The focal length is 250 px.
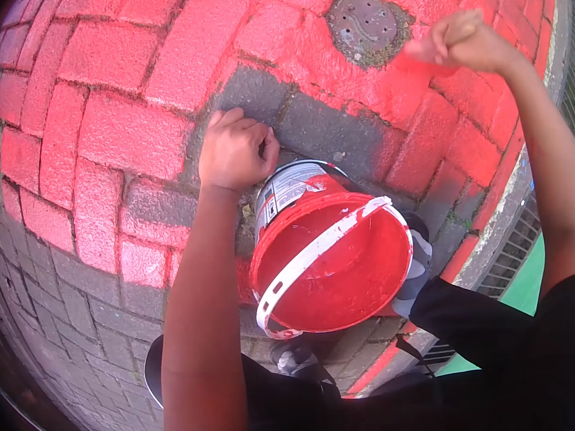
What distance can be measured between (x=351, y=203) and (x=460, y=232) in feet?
1.552

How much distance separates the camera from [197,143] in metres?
0.338

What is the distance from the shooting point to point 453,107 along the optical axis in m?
0.370

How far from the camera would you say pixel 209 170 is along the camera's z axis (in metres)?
0.320

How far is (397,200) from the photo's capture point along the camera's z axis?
1.439ft

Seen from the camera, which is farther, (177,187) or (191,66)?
(177,187)

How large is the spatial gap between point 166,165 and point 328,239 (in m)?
0.276

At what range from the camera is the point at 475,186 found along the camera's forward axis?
0.464m

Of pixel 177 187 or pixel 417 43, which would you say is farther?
pixel 177 187

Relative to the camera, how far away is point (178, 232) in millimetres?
386

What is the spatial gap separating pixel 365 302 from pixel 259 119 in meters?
0.295

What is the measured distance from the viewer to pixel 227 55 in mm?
293

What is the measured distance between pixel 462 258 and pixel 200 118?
0.700m

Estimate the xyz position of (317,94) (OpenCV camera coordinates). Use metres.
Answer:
(0.038, -0.177, 0.334)

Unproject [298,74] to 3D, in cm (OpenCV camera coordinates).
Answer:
(0.8, -20.3, 32.1)

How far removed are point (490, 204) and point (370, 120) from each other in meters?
0.437

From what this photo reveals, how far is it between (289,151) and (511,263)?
1000mm

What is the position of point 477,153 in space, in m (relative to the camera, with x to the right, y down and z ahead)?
(0.414, -0.141, 0.424)

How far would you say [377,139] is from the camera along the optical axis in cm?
38.0

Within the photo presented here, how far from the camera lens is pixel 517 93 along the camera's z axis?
0.163m
